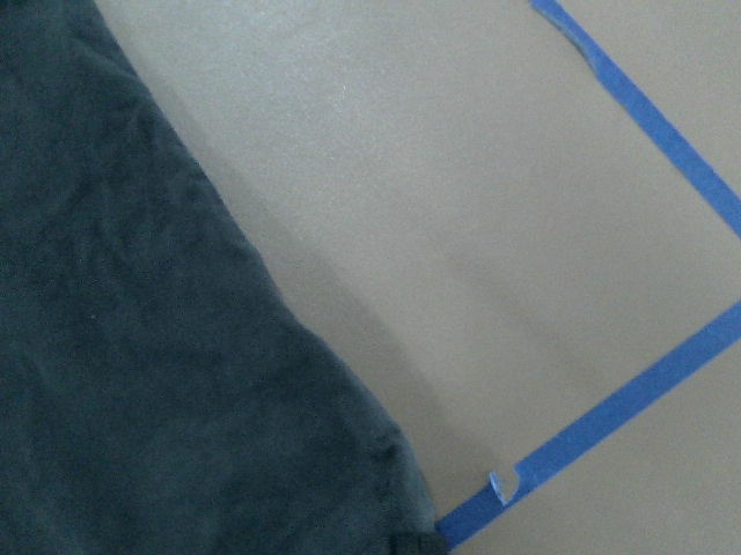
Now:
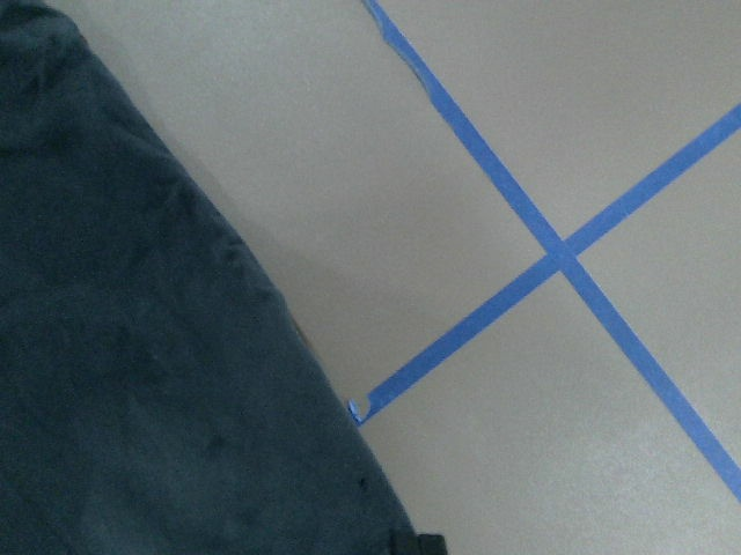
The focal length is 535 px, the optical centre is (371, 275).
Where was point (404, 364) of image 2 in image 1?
[569, 424]
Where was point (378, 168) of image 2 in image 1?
[527, 158]
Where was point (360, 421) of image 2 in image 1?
[505, 504]
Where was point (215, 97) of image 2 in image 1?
[323, 76]
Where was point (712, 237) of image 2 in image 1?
out of view
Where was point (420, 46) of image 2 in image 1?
[580, 14]
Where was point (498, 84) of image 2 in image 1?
[686, 57]
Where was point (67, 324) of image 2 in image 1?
[120, 342]
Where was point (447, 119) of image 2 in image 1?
[619, 98]
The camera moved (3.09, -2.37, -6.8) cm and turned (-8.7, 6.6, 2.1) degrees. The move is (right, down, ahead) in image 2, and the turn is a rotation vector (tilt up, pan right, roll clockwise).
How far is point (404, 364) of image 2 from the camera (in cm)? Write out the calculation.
In image 1: (569, 424)
Lens distortion: small
Without the rotation = (569, 424) rotated by (8.7, -6.6, -2.1) degrees = (500, 330)
Parallax in x = 500 - 404 = 96 px
Pixels from centre = 500 - 371 = 129 px
Depth = (focal length · move right - pixels from centre · move ahead) / parallax = (535 · 3.09 - 129 · (-6.8)) / 96 = (1653.15 - (-877.2)) / 96 = 2530.35 / 96 = 26.4 cm
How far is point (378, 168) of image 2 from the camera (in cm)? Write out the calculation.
In image 1: (527, 158)
Lens distortion: small
Without the rotation = (527, 158) rotated by (8.7, -6.6, -2.1) degrees = (462, 69)
Parallax in y = 69 - 168 = -99 px
Pixels from centre = 69 - 275 = -206 px
Depth = (focal length · move down - pixels from centre · move ahead) / parallax = (535 · (-2.37) - (-206) · (-6.8)) / (-99) = (-1267.95 - 1400.8) / (-99) = -2668.75 / (-99) = 27.0 cm
